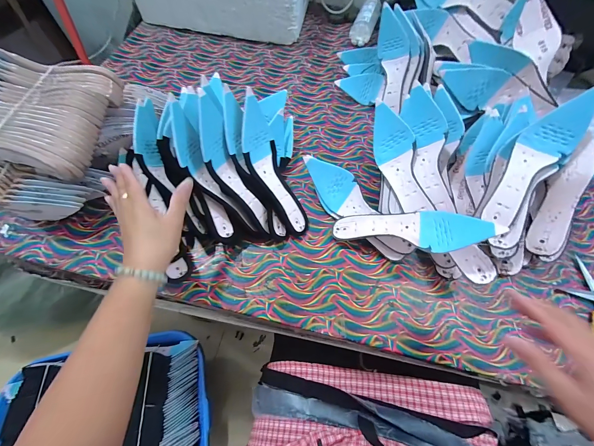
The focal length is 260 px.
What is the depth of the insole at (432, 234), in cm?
41.8
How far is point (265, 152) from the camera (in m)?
0.42
